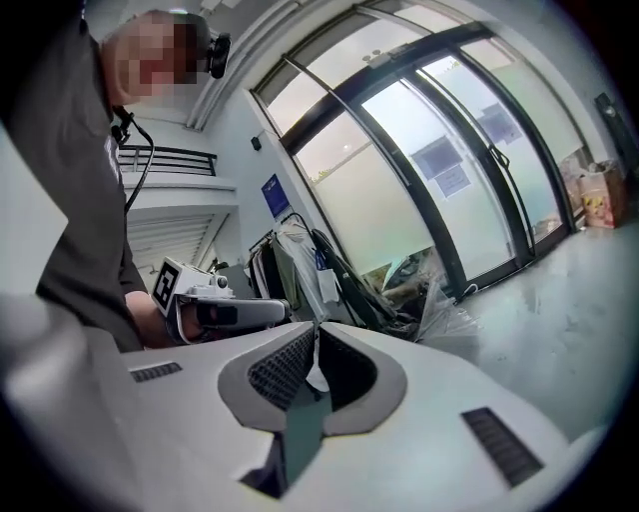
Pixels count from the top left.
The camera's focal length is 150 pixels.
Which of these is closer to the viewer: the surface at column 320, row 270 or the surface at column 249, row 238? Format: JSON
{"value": "surface at column 320, row 270"}
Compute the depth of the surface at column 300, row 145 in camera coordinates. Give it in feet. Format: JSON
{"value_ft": 5.9}
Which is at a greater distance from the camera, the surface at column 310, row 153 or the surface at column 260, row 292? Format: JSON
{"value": "surface at column 310, row 153"}
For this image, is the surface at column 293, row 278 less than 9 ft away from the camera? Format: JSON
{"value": true}
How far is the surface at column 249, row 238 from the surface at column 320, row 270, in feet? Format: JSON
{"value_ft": 4.7}
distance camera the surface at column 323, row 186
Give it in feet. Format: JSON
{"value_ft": 5.8}
